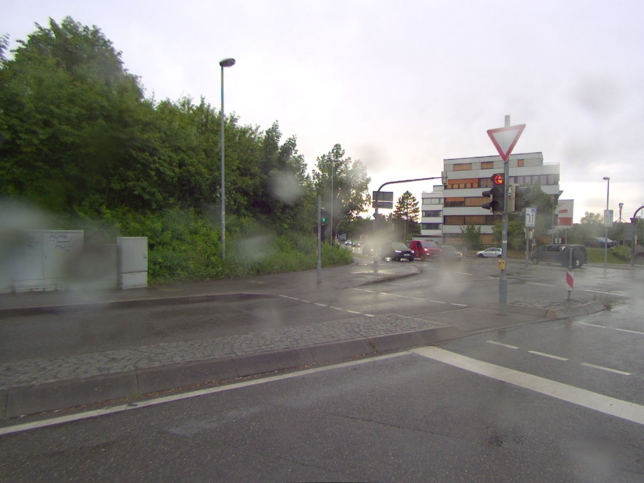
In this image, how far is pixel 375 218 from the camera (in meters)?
29.5

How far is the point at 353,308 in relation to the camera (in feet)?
29.6

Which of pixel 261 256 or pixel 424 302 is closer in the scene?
pixel 424 302

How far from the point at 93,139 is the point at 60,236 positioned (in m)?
4.23

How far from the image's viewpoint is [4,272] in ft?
33.4

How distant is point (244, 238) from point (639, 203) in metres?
36.1

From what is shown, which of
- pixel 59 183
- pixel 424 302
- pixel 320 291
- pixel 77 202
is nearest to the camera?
pixel 424 302

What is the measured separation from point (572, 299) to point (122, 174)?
586 inches

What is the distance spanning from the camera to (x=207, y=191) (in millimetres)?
19324

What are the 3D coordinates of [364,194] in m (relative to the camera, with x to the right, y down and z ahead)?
(5.23, -5.50, 47.69)

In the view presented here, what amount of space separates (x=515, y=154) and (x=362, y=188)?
41.6 meters

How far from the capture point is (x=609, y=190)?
35781 mm

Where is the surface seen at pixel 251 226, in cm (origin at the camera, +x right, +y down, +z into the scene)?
(-347, -69, 1982)

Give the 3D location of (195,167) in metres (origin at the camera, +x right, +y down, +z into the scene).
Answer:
(-5.46, -3.09, 17.45)

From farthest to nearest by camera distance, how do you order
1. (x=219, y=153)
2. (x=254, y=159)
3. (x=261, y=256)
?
(x=254, y=159) → (x=219, y=153) → (x=261, y=256)

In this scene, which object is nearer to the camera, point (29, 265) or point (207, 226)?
point (29, 265)

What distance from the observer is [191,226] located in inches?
653

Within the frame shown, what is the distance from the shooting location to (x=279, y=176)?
24.4m

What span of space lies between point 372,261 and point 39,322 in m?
18.1

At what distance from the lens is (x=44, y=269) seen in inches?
418

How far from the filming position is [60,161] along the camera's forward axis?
13482 millimetres

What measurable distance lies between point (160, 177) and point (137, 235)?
592 cm

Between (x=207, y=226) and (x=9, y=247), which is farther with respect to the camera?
(x=207, y=226)
